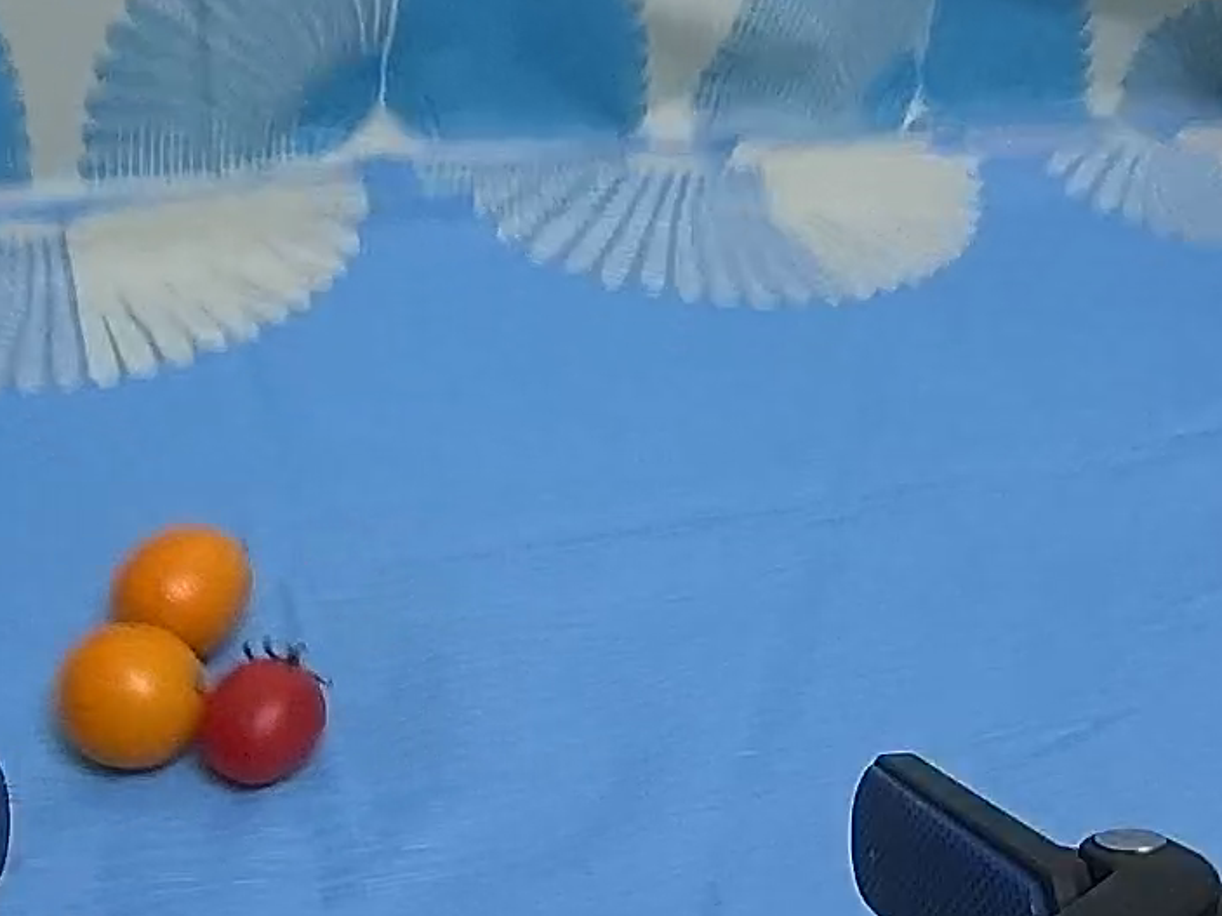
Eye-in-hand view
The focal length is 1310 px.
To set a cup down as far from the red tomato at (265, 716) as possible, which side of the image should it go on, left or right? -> Right.
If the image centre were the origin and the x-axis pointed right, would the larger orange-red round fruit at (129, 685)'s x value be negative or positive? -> Negative.
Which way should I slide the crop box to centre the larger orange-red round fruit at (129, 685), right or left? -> Left.
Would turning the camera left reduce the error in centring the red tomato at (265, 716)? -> Yes.
